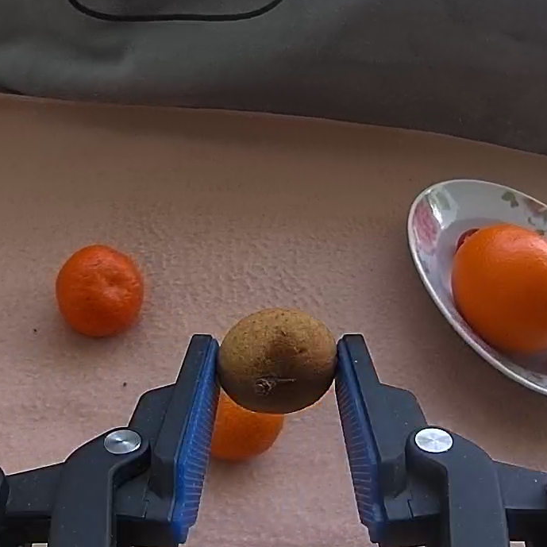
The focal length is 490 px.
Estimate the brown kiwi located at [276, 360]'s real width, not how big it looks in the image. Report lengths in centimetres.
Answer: Somewhere near 2.8 cm.
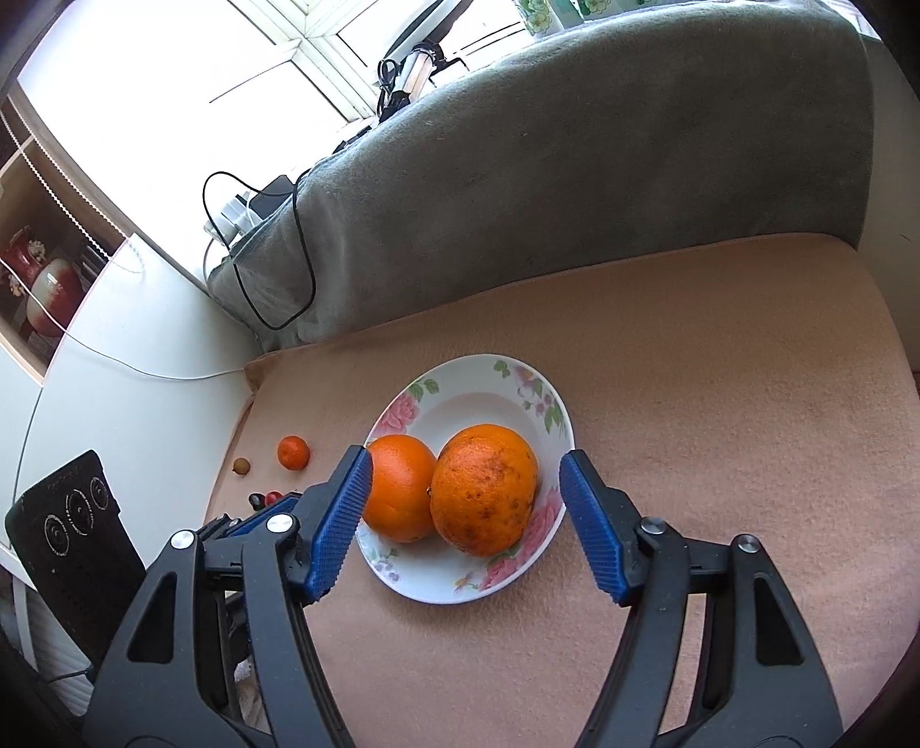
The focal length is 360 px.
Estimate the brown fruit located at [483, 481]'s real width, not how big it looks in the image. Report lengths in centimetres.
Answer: Somewhere near 5.3 cm.
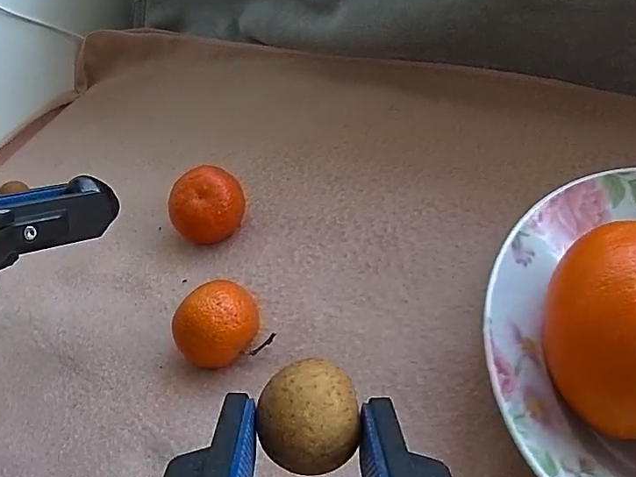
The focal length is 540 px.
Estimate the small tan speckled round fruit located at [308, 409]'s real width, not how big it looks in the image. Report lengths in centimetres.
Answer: Somewhere near 2.3 cm.
